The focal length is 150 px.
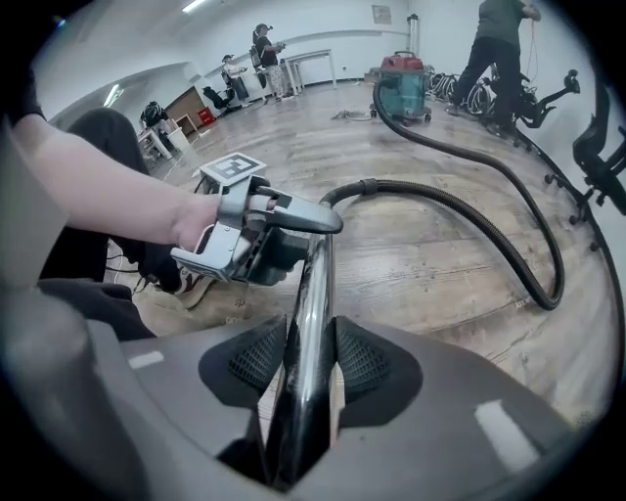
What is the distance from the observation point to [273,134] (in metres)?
0.942

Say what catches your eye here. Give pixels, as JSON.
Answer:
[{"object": "hose", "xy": [469, 210]}]

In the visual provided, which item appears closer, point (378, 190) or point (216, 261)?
point (216, 261)

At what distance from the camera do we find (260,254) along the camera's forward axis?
19.5cm

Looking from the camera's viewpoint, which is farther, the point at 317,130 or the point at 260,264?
the point at 317,130

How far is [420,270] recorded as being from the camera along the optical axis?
29.1 centimetres

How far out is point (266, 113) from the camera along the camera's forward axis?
1.616 m

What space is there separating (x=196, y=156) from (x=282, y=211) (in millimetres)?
1969

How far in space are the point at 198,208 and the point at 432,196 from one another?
1.783 ft

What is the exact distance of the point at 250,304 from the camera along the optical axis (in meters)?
0.331

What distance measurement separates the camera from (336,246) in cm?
36.7

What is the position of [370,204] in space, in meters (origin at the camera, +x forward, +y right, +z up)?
(0.413, 0.170, 0.118)

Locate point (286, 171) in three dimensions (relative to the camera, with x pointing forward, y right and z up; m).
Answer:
(0.598, -0.115, 0.318)

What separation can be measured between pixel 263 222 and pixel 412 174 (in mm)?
559

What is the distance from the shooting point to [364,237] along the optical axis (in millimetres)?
363

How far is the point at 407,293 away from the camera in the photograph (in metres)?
0.274

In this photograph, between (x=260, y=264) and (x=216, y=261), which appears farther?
(x=260, y=264)

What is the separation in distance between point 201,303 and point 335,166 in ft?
2.172
